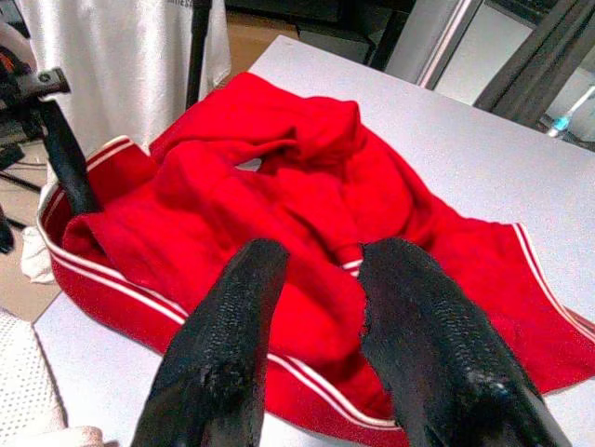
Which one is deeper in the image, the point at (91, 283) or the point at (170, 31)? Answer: point at (170, 31)
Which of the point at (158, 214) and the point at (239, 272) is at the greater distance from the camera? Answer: point at (158, 214)
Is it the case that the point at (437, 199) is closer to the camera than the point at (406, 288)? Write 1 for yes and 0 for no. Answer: 0
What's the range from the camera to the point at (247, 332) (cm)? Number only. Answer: 6.3
